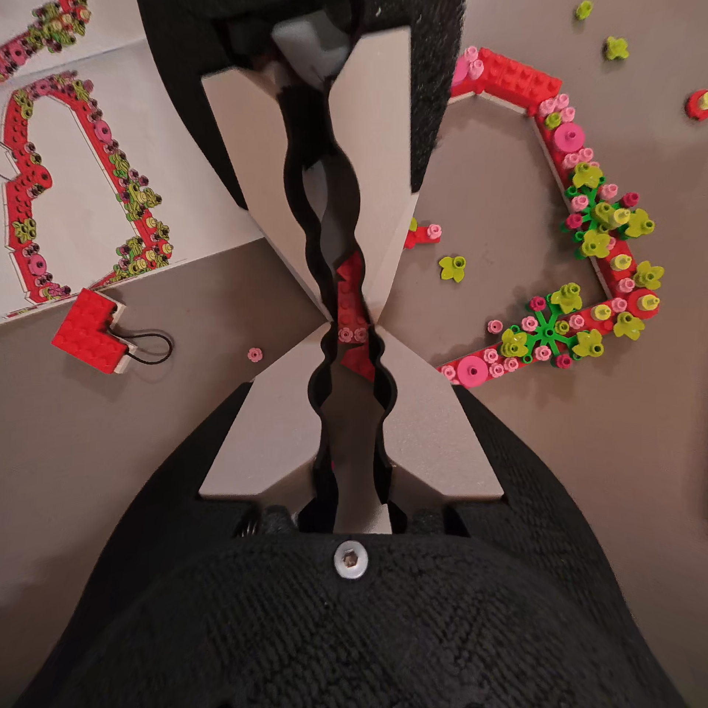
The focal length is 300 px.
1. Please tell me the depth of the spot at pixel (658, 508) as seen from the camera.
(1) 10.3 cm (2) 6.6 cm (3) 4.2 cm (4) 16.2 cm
(4)
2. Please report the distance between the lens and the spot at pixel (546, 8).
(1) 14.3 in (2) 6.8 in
(2)
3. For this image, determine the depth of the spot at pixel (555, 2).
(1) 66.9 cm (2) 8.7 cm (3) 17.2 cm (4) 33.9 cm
(3)
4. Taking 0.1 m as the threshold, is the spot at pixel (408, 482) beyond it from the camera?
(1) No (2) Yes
(1)
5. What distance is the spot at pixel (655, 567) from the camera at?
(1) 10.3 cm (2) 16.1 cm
(2)
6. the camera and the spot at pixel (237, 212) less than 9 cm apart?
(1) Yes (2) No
(2)
